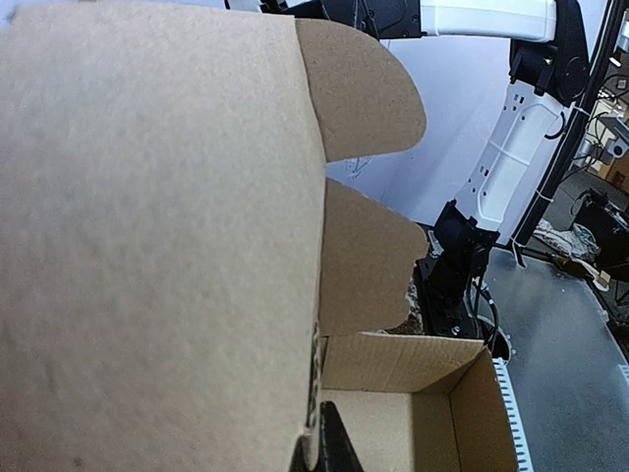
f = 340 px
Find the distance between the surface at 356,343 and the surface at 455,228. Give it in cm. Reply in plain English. Around 30.5 centimetres, point to point.
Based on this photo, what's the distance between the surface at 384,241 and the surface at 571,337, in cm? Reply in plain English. That's roughly 60.0 centimetres.
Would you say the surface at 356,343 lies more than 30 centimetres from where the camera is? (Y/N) N.
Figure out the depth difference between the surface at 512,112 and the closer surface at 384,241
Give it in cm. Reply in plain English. Something like 20.0 centimetres.
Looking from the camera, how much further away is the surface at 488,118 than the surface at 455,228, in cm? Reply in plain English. The gap is 13.6 centimetres.
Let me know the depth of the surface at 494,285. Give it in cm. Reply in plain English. Approximately 55.8 centimetres.
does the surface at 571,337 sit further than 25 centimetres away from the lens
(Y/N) Y.
